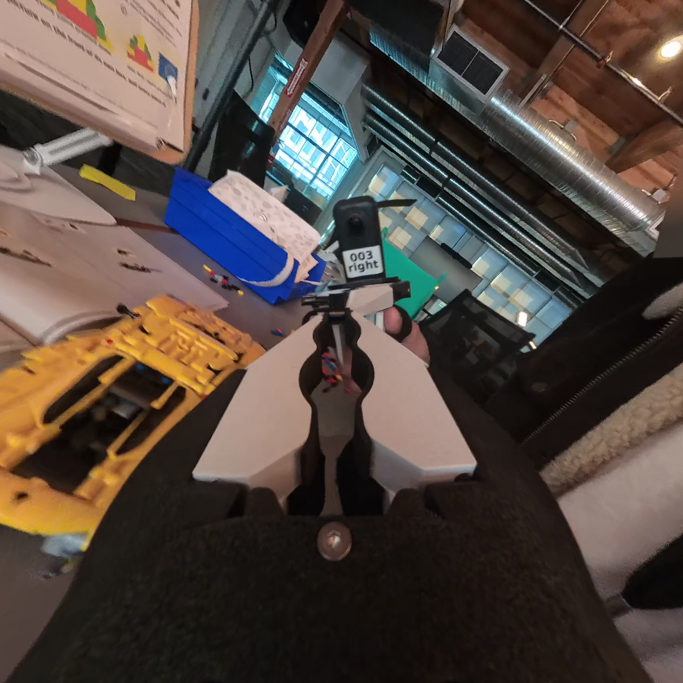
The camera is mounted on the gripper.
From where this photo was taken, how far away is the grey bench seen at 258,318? 18.7 inches
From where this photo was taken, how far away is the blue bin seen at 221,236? 20.8 inches
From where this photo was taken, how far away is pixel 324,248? 64.9 inches
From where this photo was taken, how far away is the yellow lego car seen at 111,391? 6.1 inches
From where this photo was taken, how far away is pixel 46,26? 10.0 inches
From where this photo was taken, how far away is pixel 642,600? 7.4 inches
